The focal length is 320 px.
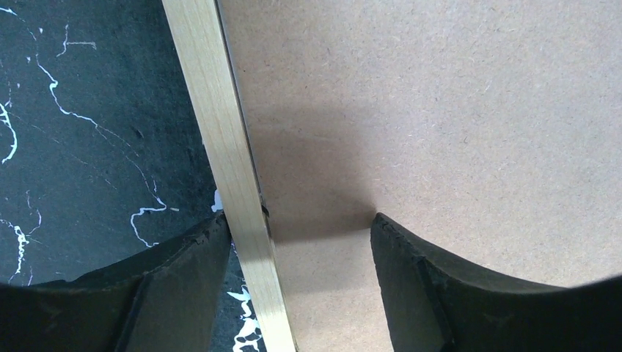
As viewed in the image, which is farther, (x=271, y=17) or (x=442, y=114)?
(x=442, y=114)

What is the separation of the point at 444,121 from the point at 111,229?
15.4cm

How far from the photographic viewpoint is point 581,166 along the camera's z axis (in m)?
0.15

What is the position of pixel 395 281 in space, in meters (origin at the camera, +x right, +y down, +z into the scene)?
(0.031, 0.035, 0.109)

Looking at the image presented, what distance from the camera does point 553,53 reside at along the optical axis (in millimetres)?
122

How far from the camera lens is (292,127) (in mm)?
127

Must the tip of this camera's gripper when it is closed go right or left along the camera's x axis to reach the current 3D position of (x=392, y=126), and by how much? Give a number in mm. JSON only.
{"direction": "right", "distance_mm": 38}

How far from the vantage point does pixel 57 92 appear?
11.5 centimetres

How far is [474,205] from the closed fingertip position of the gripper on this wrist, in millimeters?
84

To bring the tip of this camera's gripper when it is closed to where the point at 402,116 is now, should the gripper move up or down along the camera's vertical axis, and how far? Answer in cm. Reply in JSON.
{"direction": "up", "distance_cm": 4.3}

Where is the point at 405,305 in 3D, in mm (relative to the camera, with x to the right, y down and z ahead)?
(31, 40, 99)

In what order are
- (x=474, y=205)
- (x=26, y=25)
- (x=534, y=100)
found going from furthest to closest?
(x=474, y=205) > (x=534, y=100) > (x=26, y=25)

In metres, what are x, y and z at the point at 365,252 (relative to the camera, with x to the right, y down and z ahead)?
(0.030, 0.037, 0.160)

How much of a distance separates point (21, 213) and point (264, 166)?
10.6 centimetres

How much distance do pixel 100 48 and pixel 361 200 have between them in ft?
0.39

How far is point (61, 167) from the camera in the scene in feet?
0.42

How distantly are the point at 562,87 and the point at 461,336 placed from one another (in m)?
0.12

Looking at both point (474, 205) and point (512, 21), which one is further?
point (474, 205)

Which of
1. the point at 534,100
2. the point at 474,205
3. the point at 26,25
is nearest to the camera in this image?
the point at 26,25

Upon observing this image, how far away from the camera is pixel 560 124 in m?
0.14

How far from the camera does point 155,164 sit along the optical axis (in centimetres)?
13.3

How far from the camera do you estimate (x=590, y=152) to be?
14.5cm

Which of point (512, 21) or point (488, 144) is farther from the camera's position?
point (488, 144)

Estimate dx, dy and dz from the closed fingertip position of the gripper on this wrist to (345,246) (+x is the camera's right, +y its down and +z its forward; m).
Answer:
(0.022, 0.016, 0.007)

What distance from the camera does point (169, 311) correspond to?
82 millimetres

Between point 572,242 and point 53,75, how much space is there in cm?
25.4

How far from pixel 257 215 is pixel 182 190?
0.04 metres
